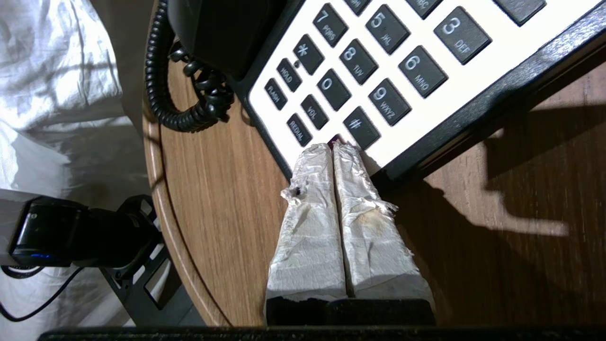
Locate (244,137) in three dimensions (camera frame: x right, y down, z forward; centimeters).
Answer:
(-4.3, -2.5, 21.5)

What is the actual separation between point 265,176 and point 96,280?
0.68 metres

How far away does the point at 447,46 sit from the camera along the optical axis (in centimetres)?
9.6

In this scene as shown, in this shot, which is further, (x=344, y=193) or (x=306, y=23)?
(x=306, y=23)

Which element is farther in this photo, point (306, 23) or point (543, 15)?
point (306, 23)

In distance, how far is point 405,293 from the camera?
73 mm

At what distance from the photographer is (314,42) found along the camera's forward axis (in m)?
0.13

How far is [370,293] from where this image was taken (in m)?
0.07

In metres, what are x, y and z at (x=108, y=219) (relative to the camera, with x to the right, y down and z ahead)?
(-0.298, 0.072, 0.456)

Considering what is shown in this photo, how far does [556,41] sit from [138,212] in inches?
23.13

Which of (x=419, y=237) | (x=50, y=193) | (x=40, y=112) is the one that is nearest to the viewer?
(x=419, y=237)

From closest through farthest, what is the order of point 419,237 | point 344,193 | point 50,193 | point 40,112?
point 344,193 < point 419,237 < point 40,112 < point 50,193

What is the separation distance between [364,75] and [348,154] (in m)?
0.03

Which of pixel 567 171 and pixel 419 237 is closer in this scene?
pixel 567 171

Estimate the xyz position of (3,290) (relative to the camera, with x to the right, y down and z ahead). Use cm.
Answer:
(-66.3, 26.1, 66.2)

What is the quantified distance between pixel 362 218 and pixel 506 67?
0.200ft

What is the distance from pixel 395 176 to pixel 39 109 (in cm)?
47.7

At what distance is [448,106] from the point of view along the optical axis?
100 millimetres

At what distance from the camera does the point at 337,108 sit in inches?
5.01

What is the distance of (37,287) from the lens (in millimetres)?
593

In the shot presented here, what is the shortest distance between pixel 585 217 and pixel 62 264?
20.70 inches

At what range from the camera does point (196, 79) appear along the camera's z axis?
6.79 inches

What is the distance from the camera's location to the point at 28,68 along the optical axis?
36.3cm
